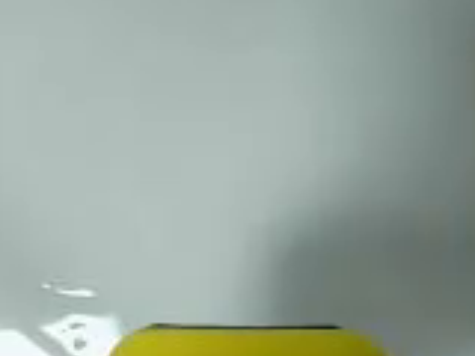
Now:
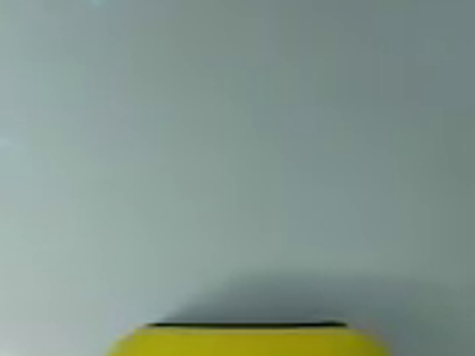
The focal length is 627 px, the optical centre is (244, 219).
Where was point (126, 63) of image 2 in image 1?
out of view
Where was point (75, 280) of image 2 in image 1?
out of view
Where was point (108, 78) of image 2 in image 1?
out of view
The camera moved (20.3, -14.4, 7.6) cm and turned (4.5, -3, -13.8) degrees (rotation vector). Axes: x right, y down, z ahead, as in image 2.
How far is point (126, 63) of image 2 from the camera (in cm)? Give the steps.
In image 1: out of view, so can't triangulate
Depth by eye ≈ 13.9 cm
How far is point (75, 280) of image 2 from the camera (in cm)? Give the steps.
In image 1: out of view, so can't triangulate
Depth by eye ≈ 13.3 cm
